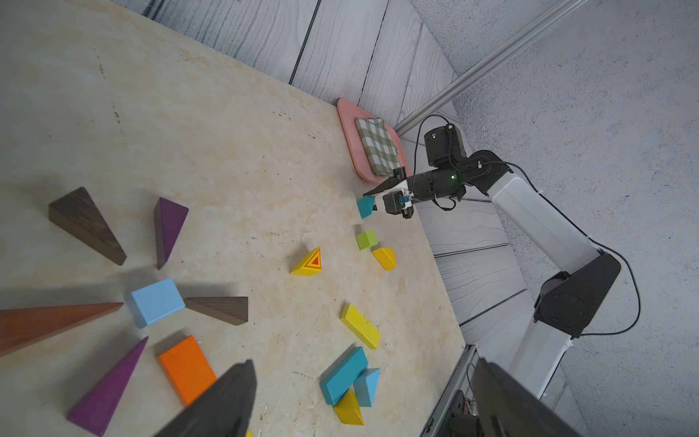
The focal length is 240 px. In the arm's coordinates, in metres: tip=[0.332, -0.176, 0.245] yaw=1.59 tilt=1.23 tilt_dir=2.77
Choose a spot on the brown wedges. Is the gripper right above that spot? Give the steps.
Brown wedges: pixel (85, 223)
Going straight down, the gripper lands at: (178, 390)
Gap right in the picture ≈ -0.109 m
Gap up in the picture ≈ 0.104 m
Picture right, in the arm's axes = (cos(yaw), sin(yaw)) = (cos(1.59), sin(1.59)) = (-0.019, 1.000)
Picture up, in the arm's axes = (-sin(yaw), cos(yaw)) = (-1.000, -0.019)
Move = gap right · picture right + gap up · picture up = -0.109 · (-0.019, 1.000) + 0.104 · (-1.000, -0.019) = (-0.102, -0.111) m
Goal = tip + move = (0.332, -0.176) + (-0.102, -0.111) = (0.230, -0.287) m
Length of the move = √((-0.102)² + (-0.111)²) = 0.151 m
Lined up (within 0.02 m)? 0.151 ≥ 0.02, so no
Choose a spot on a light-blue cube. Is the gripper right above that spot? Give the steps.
Light-blue cube: pixel (155, 302)
Going straight down, the gripper lands at: (178, 390)
Gap right in the picture ≈ -0.044 m
Gap up in the picture ≈ 0.060 m
Picture right, in the arm's axes = (cos(yaw), sin(yaw)) = (cos(1.59), sin(1.59)) = (-0.019, 1.000)
Picture up, in the arm's axes = (-sin(yaw), cos(yaw)) = (-1.000, -0.019)
Move = gap right · picture right + gap up · picture up = -0.044 · (-0.019, 1.000) + 0.060 · (-1.000, -0.019) = (-0.059, -0.045) m
Goal = tip + move = (0.332, -0.176) + (-0.059, -0.045) = (0.273, -0.221) m
Length of the move = √((-0.059)² + (-0.045)²) = 0.074 m
Lined up (within 0.02 m)? 0.074 ≥ 0.02, so no
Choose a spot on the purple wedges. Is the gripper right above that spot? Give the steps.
Purple wedges: pixel (169, 227)
Going straight down, the gripper lands at: (178, 390)
Gap right in the picture ≈ -0.059 m
Gap up in the picture ≈ 0.126 m
Picture right, in the arm's axes = (cos(yaw), sin(yaw)) = (cos(1.59), sin(1.59)) = (-0.019, 1.000)
Picture up, in the arm's axes = (-sin(yaw), cos(yaw)) = (-1.000, -0.019)
Move = gap right · picture right + gap up · picture up = -0.059 · (-0.019, 1.000) + 0.126 · (-1.000, -0.019) = (-0.125, -0.061) m
Goal = tip + move = (0.332, -0.176) + (-0.125, -0.061) = (0.207, -0.237) m
Length of the move = √((-0.125)² + (-0.061)²) = 0.139 m
Lined up (within 0.02 m)? 0.139 ≥ 0.02, so no
